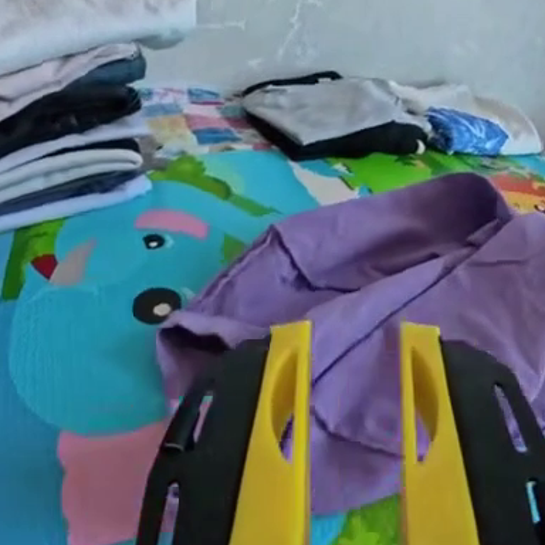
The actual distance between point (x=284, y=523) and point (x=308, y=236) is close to 343 millimetres.
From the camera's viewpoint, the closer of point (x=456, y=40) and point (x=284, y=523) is point (x=284, y=523).
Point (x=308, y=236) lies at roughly 395 millimetres from the camera.
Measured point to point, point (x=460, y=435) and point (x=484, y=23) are 1272 millimetres apart.
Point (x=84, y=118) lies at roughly 437 millimetres from the camera.
